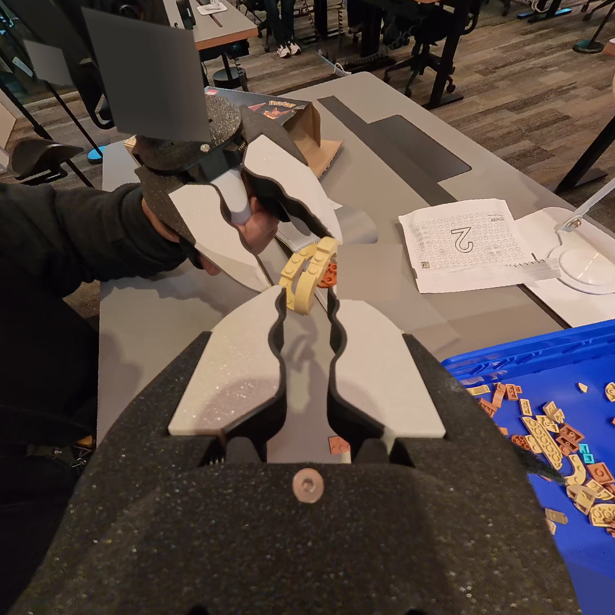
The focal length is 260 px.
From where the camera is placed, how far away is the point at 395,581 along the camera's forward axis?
0.039 m

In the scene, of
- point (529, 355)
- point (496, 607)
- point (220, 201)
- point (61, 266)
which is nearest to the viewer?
point (496, 607)

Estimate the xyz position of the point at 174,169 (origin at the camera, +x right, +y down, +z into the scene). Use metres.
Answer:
(-0.083, -0.086, 0.161)

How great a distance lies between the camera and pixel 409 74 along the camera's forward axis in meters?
2.579

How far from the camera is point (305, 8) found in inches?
146.71

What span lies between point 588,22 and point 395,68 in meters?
2.534

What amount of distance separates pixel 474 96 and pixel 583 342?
304.3 cm

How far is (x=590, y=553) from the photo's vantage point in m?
0.217

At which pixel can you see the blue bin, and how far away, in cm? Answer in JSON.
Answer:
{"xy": [549, 352], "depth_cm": 24.3}

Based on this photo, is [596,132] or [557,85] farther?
[557,85]

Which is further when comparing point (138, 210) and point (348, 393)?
point (138, 210)

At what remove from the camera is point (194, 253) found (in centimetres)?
17.2

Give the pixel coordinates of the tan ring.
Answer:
[304, 279]

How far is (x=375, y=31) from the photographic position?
2541 millimetres

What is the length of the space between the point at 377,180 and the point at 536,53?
3.798 metres

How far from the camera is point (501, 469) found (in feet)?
0.185

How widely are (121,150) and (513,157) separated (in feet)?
7.599

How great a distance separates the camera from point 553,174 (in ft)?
5.501

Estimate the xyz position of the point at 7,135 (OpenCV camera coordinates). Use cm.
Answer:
(-314.0, -180.4, 270.4)
